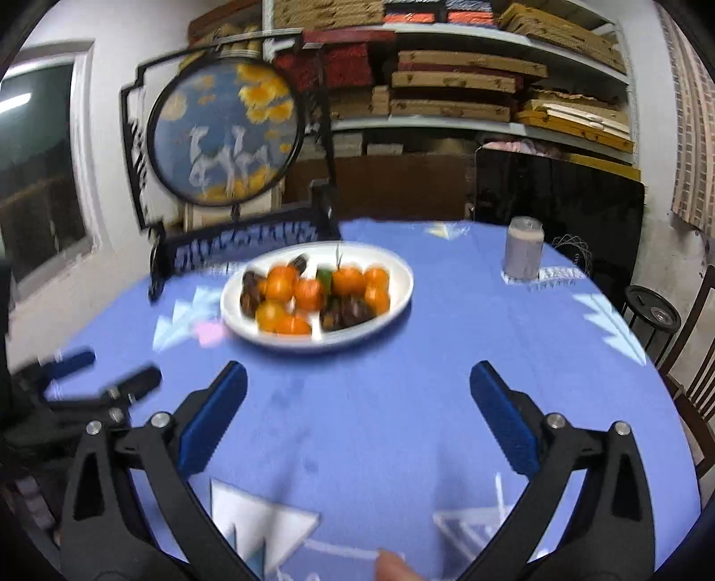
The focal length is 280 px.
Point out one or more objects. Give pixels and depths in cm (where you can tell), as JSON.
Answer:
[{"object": "chair", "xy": [691, 426]}, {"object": "black stool", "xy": [653, 315]}, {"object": "plate", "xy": [402, 277], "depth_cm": 36.3}, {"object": "oranges", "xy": [282, 282], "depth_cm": 31.7}]

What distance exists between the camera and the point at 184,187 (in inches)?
16.13

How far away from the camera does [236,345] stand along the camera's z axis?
11.79 inches

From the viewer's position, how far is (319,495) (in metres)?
0.149

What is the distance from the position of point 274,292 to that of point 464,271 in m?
0.296

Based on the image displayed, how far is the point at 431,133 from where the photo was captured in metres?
1.067

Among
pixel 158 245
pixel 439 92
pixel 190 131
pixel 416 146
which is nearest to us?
pixel 190 131

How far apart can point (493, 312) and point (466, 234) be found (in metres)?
0.283

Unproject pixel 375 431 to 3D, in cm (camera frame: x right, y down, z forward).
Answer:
(1.4, 12.0, 19.8)

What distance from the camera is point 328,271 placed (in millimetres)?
297

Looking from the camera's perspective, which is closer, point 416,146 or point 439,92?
point 439,92

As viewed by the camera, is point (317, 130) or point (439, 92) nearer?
point (317, 130)

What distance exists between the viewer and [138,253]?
3.540ft

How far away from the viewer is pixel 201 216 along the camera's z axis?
4.253ft

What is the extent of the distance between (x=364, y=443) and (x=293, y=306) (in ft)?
0.630

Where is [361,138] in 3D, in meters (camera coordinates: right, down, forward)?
(0.016, -0.650, 1.111)

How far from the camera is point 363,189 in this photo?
1.160 metres

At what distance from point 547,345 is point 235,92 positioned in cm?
60.9
